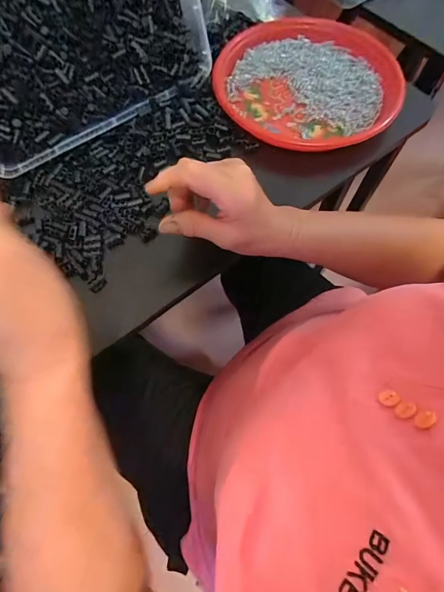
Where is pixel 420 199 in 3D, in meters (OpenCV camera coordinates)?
(0.865, -0.425, 1.472)

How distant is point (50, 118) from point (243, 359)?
0.358 metres

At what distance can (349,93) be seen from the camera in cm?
44.8

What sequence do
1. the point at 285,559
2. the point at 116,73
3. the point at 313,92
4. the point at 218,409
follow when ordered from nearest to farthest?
the point at 285,559 < the point at 218,409 < the point at 116,73 < the point at 313,92

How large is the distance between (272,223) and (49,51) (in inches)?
12.37

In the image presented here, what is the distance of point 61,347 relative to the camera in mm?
186

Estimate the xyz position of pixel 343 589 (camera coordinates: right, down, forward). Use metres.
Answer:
(0.053, 0.128, 0.149)

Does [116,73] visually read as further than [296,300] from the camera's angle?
No

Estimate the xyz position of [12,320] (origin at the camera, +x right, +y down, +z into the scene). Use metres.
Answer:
(-0.105, 0.012, 0.168)

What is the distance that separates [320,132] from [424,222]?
0.172m

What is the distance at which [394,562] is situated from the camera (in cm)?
14.4

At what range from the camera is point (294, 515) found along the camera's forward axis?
7.25 inches

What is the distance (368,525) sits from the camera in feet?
0.527

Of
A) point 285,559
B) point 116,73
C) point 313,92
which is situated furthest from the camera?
point 313,92

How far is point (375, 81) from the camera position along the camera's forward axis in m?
0.454

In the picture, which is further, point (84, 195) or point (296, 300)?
point (296, 300)

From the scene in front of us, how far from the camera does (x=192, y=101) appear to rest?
417 mm

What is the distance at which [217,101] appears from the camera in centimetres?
41.6

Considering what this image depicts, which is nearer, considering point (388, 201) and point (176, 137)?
point (176, 137)

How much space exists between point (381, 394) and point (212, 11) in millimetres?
539

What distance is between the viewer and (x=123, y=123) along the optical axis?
408 millimetres

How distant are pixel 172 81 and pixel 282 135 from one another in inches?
5.98

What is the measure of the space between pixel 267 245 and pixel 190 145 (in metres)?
0.183
